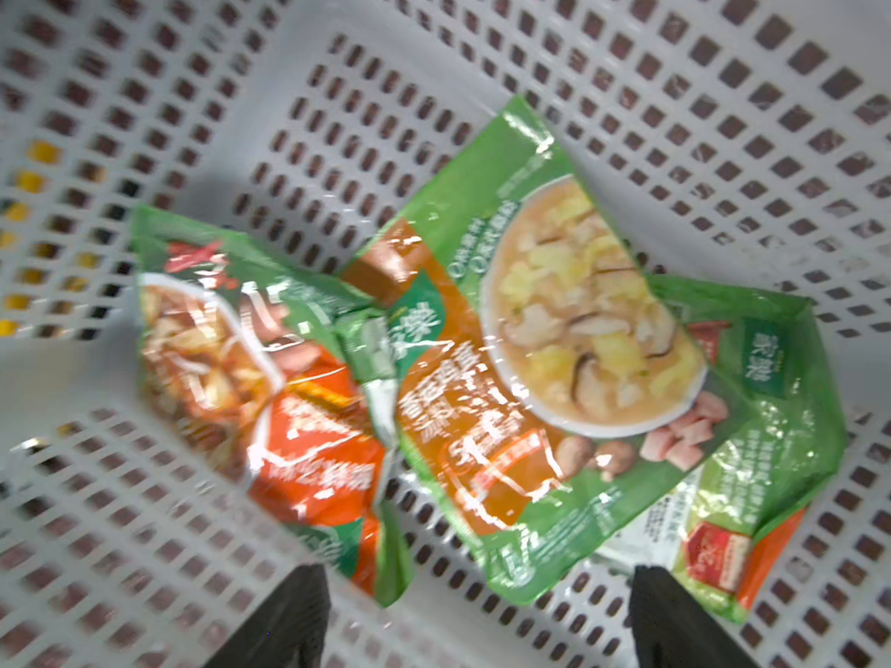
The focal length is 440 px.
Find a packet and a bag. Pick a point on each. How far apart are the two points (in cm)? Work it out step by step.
Packet: at (261, 345), depth ≈ 18.0 cm
Bag: at (720, 528), depth ≈ 19.0 cm
Difference in the image plane ≈ 20.6 cm
Depth difference = 19.0 - 18.0 = 1.0 cm
Total distance = √(difference in the image plane² + depth difference²) = √(20.6² + 1.0²) = 20.6 cm
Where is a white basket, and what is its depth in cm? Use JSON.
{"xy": [821, 135], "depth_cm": 12.3}
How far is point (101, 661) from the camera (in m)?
0.130
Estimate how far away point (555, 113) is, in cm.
17.7
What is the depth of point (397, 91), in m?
0.196
